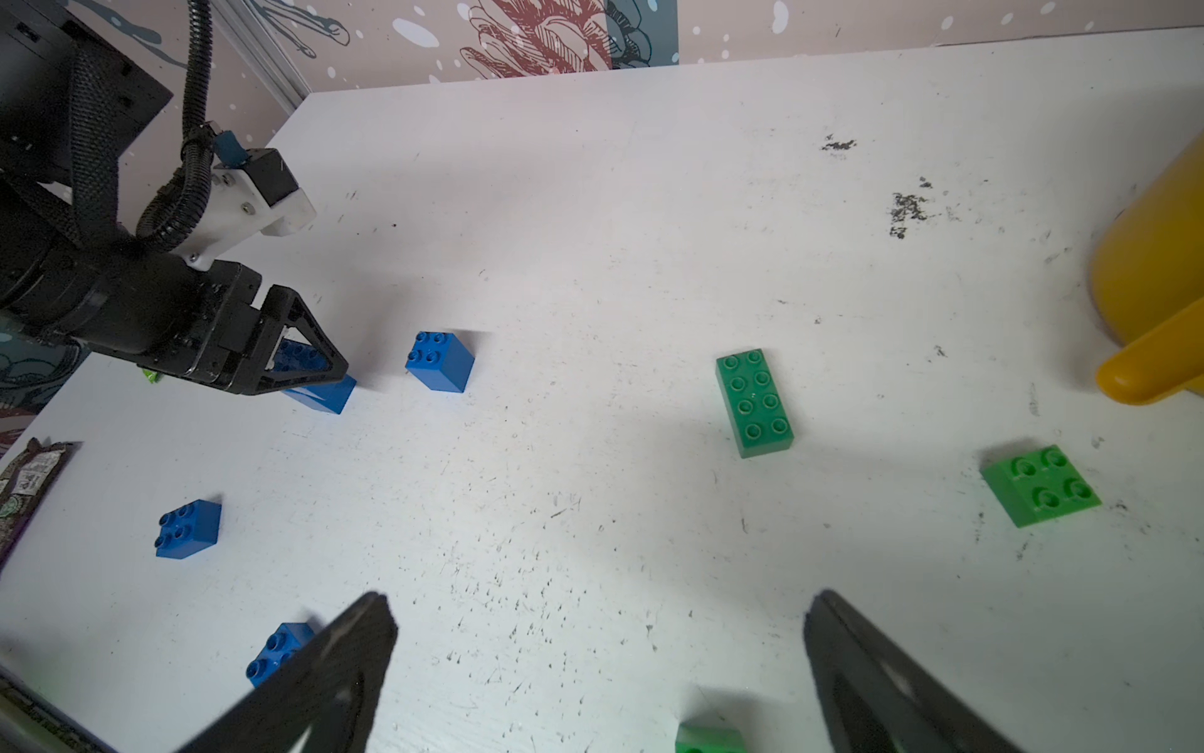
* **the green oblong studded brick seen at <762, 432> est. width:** 3.4 cm
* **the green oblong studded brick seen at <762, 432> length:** 6.5 cm
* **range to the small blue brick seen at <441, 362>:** 32.5 cm
